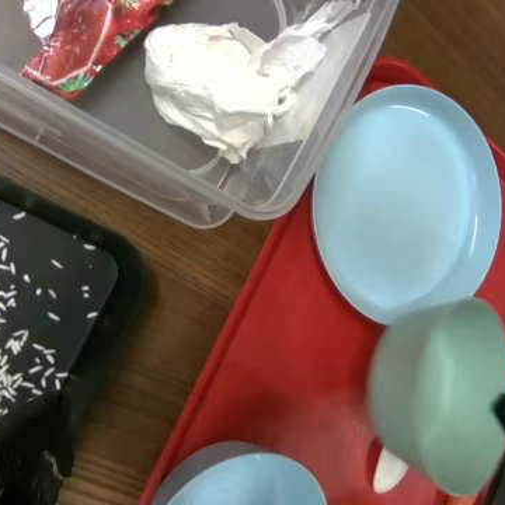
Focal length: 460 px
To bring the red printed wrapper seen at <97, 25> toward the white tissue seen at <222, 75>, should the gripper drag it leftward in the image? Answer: no
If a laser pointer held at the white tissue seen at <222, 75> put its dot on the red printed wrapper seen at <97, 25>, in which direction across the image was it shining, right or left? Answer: left
